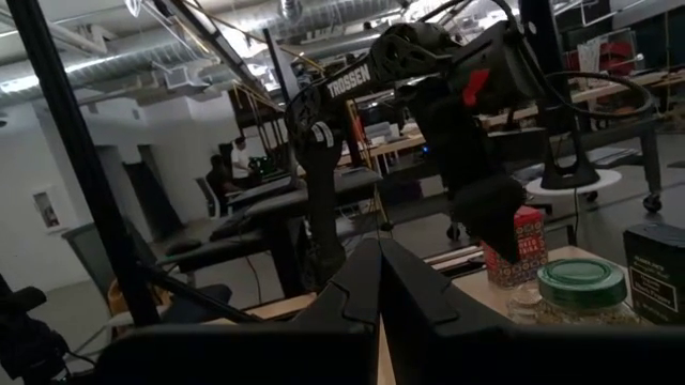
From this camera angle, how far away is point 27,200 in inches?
186.06

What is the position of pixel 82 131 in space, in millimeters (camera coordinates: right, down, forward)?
(-484, -115, 636)

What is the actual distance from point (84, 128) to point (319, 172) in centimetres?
45.1

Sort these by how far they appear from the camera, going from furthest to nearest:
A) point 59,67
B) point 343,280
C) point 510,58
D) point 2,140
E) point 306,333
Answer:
point 2,140
point 59,67
point 510,58
point 343,280
point 306,333

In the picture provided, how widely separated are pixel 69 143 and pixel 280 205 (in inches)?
23.13

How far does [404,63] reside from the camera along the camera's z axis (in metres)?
0.378

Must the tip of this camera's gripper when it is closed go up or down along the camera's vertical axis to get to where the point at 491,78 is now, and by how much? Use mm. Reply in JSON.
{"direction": "up", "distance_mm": 125}

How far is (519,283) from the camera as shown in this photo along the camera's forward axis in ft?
1.416

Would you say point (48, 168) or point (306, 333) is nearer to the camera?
point (306, 333)

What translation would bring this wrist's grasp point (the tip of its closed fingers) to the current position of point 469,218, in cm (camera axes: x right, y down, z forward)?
(11.3, 0.7, 23.8)

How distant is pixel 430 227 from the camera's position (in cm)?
343.8

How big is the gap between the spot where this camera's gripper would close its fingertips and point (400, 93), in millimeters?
339

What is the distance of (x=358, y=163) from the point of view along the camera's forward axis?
155.1 cm

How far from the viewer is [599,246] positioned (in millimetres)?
2315

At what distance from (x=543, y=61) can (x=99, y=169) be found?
174.0cm

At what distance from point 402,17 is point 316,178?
5.126m

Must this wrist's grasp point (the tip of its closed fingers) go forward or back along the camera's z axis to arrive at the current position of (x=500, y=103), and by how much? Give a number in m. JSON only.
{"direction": "forward", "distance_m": 0.215}

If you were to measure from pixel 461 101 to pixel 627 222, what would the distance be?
2948 millimetres

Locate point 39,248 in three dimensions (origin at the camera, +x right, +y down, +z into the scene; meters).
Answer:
(-4.263, 0.770, 4.801)

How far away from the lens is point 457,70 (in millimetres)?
353

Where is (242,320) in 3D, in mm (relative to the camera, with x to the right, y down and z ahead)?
(-213, 263, 719)

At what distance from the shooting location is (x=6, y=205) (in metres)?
4.668

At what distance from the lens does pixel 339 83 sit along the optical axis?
19.12 inches

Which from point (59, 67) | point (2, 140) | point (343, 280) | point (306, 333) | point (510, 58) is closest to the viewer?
point (306, 333)

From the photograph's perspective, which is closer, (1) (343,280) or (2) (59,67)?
(1) (343,280)

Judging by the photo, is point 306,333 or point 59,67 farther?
point 59,67

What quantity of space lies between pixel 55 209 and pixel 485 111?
6158 mm
